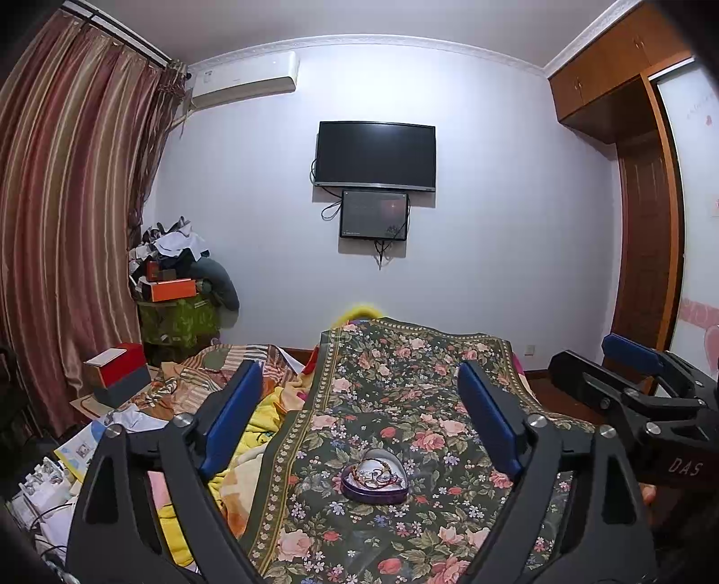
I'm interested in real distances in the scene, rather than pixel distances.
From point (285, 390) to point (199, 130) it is 2.0m.
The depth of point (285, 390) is 0.7m.
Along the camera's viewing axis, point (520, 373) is 0.9m out.
